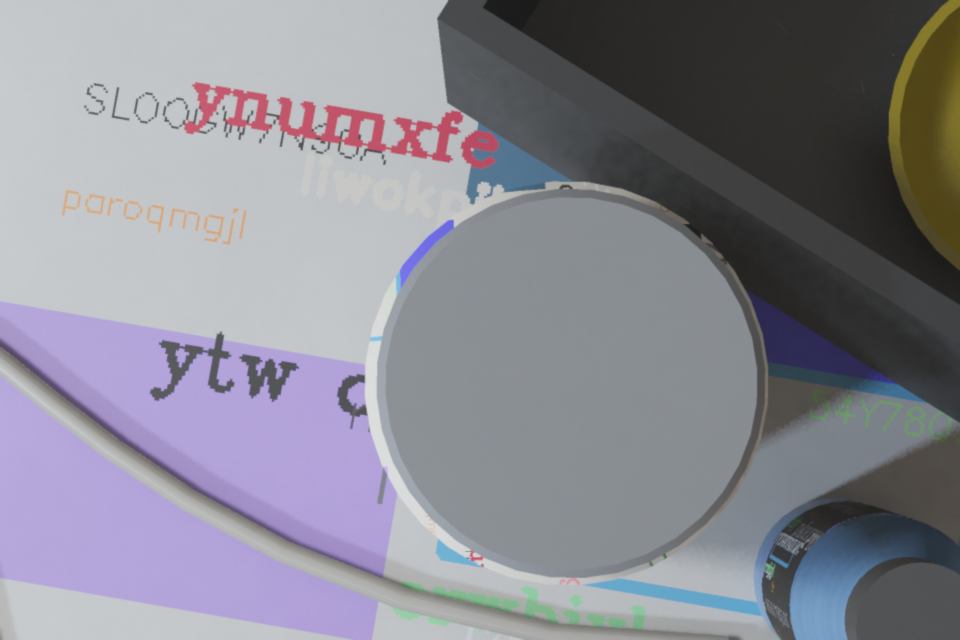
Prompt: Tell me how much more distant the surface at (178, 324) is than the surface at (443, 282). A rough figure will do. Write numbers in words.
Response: six inches

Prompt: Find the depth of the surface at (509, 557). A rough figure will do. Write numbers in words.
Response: fourteen inches

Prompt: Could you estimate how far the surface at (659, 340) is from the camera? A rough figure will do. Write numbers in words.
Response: fourteen inches

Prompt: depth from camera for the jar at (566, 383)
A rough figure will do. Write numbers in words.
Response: fourteen inches

